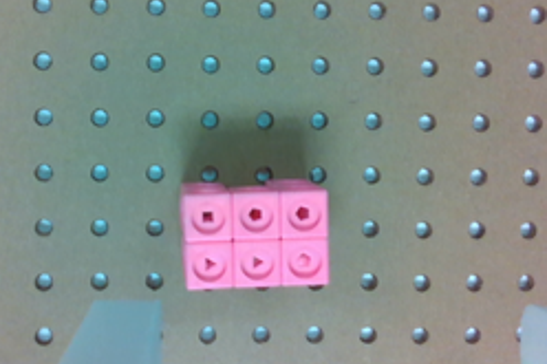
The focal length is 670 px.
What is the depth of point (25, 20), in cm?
30.4
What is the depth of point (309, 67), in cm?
31.2
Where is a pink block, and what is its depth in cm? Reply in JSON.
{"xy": [256, 259], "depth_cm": 27.8}
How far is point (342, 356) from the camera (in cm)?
32.3
